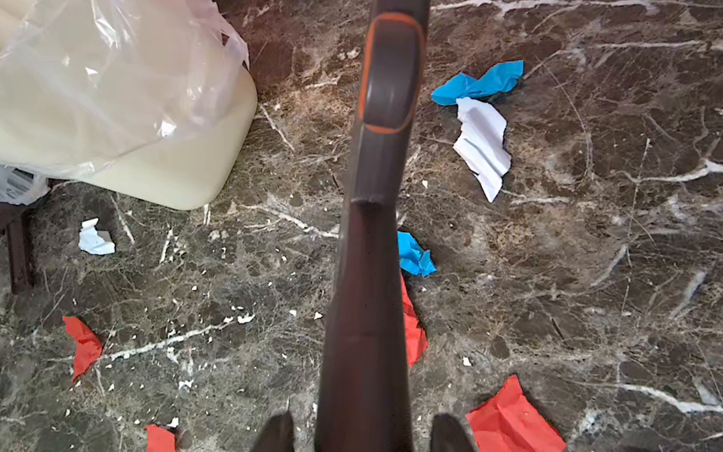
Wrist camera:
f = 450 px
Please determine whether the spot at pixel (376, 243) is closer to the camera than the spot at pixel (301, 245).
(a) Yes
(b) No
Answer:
(a)
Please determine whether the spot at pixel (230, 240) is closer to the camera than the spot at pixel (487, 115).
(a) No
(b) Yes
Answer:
(a)
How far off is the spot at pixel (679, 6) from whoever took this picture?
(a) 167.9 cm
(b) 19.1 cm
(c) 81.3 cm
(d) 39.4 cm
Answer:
(d)
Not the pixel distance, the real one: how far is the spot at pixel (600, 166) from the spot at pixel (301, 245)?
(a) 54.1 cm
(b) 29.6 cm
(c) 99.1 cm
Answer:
(b)
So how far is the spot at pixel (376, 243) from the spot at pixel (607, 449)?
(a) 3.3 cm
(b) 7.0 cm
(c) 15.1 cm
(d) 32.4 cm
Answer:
(d)
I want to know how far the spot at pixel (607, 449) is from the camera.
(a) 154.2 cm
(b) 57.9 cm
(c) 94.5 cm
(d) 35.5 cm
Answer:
(d)
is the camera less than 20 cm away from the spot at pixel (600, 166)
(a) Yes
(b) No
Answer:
(b)
